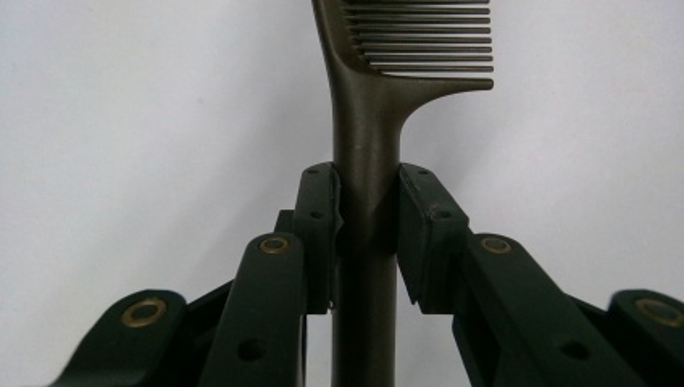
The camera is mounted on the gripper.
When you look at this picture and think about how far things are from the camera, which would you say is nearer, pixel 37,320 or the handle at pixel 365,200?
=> The handle at pixel 365,200.
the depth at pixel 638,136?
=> 163 millimeters.
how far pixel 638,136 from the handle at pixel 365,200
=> 157 millimeters.
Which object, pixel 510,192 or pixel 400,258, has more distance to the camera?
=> Pixel 510,192.
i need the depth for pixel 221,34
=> 179 millimeters.
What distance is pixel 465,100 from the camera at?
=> 169 millimeters.
